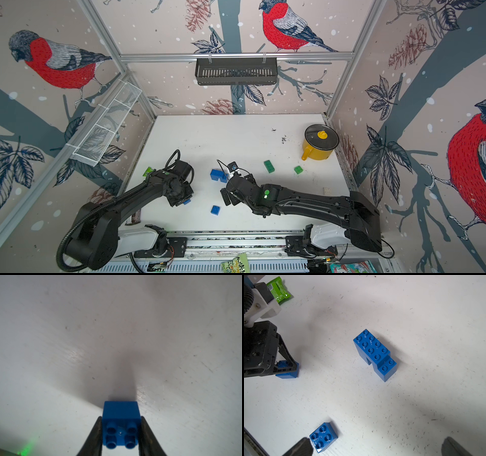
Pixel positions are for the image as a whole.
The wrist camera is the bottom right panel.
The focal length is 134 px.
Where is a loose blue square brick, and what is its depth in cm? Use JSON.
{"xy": [323, 437], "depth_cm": 22.0}
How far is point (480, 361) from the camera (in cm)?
26.3
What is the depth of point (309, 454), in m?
0.10
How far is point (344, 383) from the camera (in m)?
0.27
